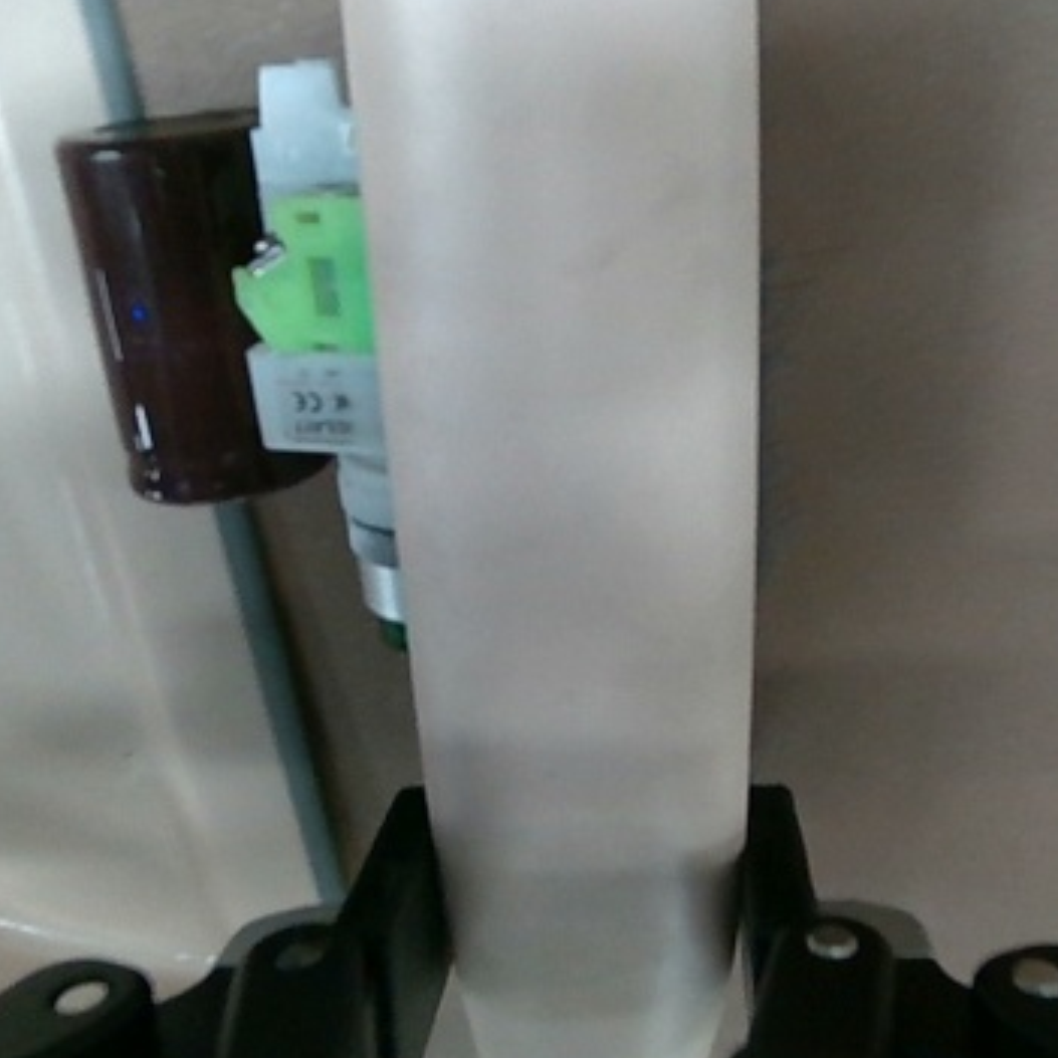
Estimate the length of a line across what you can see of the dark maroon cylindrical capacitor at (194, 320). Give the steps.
Physical span ~ 5.3 cm
Opposite edges: (152, 123), (233, 500)
Span in the image = sqrt((233 - 152)**2 + (500 - 123)**2) = 386 px
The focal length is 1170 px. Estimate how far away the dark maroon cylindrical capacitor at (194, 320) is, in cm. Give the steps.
Distance = focal length * physical span / span in the image = 1170 * 5.3 / 386 = 16.1 cm
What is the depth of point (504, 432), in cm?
11.1
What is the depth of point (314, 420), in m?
0.145
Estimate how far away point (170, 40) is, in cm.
17.0
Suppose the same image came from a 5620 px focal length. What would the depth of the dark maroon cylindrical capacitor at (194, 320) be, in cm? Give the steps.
Distance = focal length * physical span / span in the image = 5620 * 5.3 / 386 = 77.2 cm
